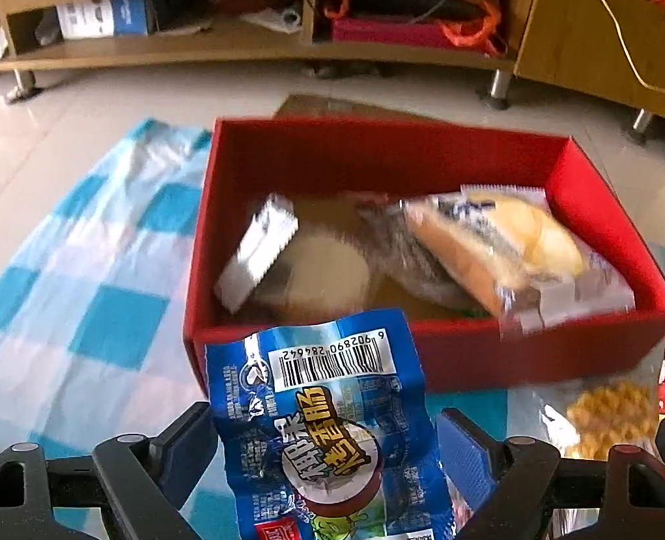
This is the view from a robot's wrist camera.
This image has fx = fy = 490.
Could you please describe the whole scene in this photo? A gripper is holding a blue snack packet in front of an open red box that contains wrapped food. The box sits on a surface covered with a checked cloth, with another packaged snack nearby. Wooden furniture and a pale tiled floor are visible in the background.
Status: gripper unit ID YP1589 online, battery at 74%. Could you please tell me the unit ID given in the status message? YP1589
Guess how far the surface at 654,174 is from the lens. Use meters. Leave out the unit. 0.923
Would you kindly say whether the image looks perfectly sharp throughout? No, parts look soft and slightly blurry
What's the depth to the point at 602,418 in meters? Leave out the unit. 0.246
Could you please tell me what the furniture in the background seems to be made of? Wood or a wood-like material
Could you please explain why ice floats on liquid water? Ice floats because water expands as it freezes, making ice less dense than liquid water.
